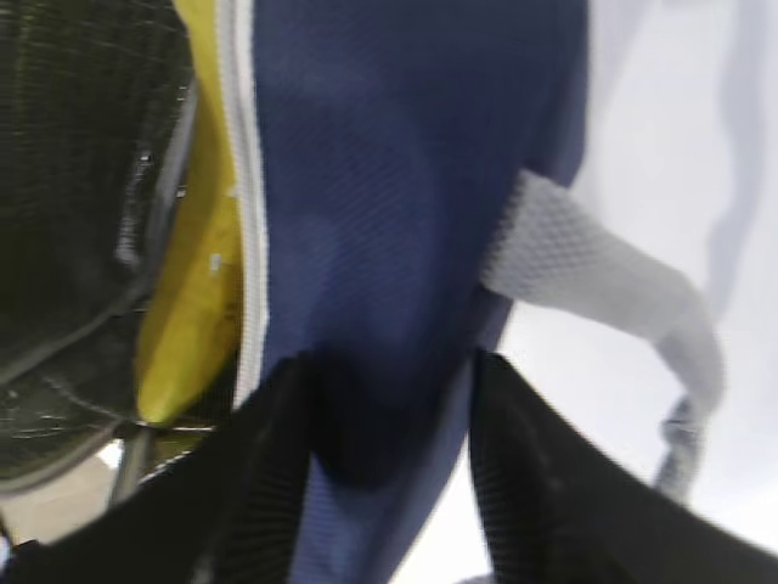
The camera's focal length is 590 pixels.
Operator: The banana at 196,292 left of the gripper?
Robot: Yes.
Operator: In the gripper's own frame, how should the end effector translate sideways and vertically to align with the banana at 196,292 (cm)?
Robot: Left 7.7 cm; down 3.9 cm.
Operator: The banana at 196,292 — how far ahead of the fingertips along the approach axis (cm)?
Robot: Approx. 12.6 cm.
